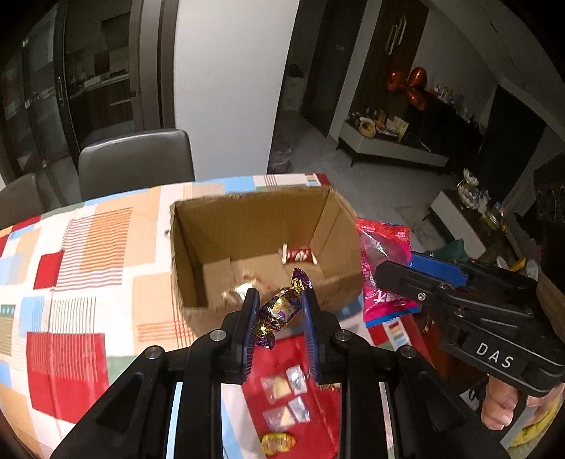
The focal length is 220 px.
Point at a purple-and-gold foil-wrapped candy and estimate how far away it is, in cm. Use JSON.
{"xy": [280, 309], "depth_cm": 12.0}
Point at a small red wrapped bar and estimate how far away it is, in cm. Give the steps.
Location: (298, 254)
Edge pixels: (281, 254), (314, 254)
Span in the image = 314 - 281 = 33 px
True span ≈ 6.2 cm
Distance from the camera = focal length · true span / span in the image = 220 · 6.2 / 33 = 41.3 cm
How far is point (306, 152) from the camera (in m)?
2.197
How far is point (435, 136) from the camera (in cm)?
236.0
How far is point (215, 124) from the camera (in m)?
1.096
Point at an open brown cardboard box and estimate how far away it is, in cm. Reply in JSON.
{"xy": [254, 226], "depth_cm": 32.8}
